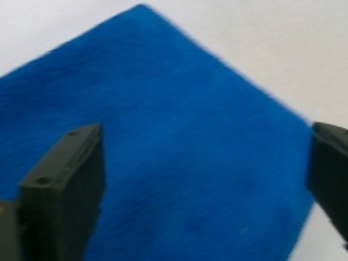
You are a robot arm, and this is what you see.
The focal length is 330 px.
Q: Which one is less deep in the scene, the point at (227, 93) or the folded cloth at pixel (169, 170)?
A: the folded cloth at pixel (169, 170)
Q: Where along the depth axis is the point at (208, 143), counting from the camera? Roughly is fine.
A: about 163 mm
Q: How far away does the point at (148, 81) sit from the point where this was shot? Roughly is fine.
A: about 175 mm
